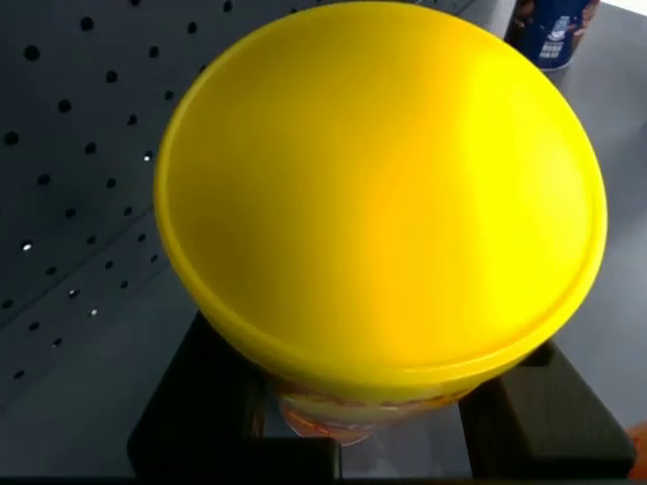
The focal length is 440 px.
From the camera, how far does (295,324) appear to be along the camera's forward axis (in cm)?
6.0

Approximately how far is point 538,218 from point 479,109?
0.067 ft

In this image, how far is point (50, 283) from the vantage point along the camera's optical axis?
0.774 ft

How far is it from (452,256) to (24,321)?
251 millimetres

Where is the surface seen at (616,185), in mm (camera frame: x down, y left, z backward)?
(-43, -223, -334)

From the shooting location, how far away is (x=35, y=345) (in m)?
0.249

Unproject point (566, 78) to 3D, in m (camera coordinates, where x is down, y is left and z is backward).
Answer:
(-0.154, -0.229, -0.415)

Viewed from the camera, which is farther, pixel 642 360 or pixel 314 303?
pixel 642 360

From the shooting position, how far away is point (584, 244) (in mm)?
67

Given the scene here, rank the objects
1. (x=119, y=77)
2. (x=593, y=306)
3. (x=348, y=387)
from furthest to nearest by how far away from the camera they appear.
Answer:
(x=593, y=306) > (x=119, y=77) > (x=348, y=387)

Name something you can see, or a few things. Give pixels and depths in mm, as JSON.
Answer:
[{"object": "lid", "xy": [382, 189], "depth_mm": 68}]

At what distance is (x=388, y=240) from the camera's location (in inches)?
2.55

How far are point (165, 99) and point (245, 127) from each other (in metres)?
0.182

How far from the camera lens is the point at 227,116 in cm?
7.2

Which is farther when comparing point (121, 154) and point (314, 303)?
point (121, 154)

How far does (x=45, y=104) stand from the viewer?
184 mm

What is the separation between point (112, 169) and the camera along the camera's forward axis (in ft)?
0.750

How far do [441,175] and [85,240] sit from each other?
0.227m
